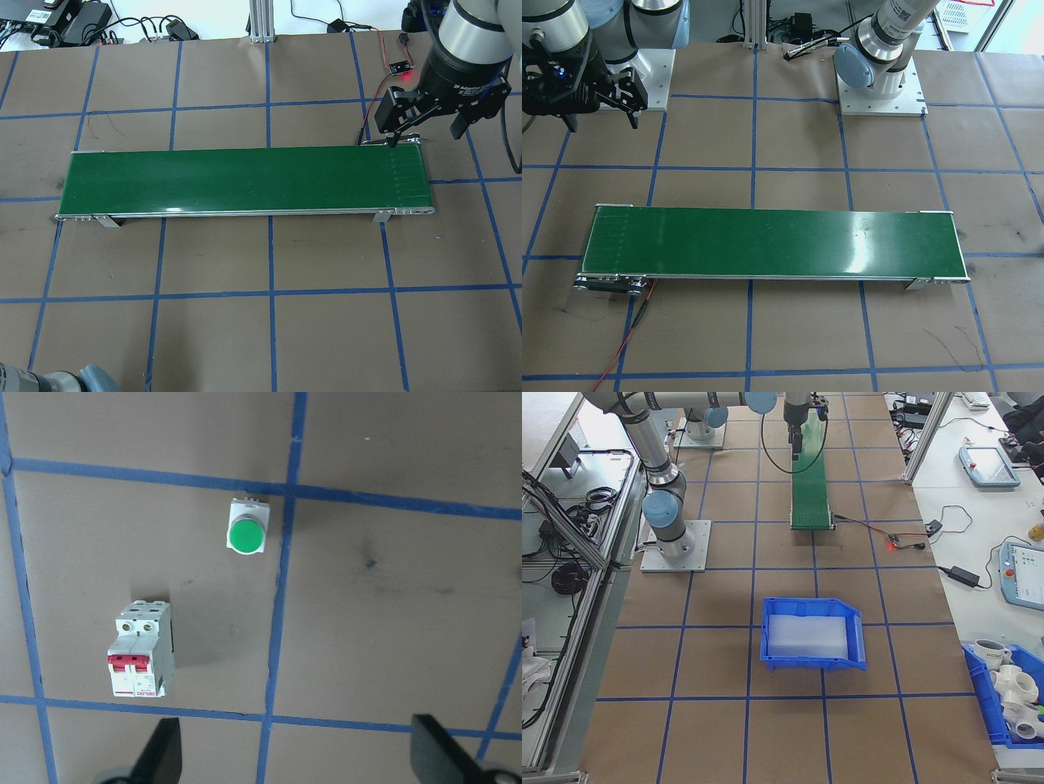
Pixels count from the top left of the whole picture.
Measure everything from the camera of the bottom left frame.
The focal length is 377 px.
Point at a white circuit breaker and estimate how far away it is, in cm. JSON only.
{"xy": [142, 647], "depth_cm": 29.5}
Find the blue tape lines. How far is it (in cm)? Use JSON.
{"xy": [282, 595], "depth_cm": 35.2}
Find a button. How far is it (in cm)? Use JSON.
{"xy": [246, 532], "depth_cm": 26.9}
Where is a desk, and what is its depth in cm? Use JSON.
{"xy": [392, 638], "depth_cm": 36.8}
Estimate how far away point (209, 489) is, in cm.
31.8
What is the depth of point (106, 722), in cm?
40.3
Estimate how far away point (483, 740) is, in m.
0.412
